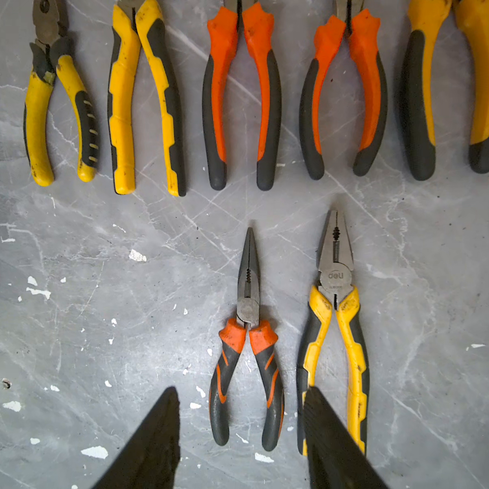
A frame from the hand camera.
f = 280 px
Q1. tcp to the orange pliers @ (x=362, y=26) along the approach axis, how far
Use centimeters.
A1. About 14.3 centimeters.

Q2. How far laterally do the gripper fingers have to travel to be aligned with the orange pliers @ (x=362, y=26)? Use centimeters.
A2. Around 7.5 centimeters to the right.

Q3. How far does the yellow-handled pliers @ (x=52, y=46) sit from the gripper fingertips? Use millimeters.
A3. About 253 millimeters.

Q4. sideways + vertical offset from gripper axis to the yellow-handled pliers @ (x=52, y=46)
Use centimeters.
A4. Shift 13.6 centimeters to the left and 12.0 centimeters up.

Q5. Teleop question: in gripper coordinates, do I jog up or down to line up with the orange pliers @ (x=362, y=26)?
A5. In the gripper frame, the vertical direction toward the orange pliers @ (x=362, y=26) is up.

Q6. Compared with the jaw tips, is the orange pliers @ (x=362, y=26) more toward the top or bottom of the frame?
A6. The orange pliers @ (x=362, y=26) is nearer the top of the frame than the jaw tips.

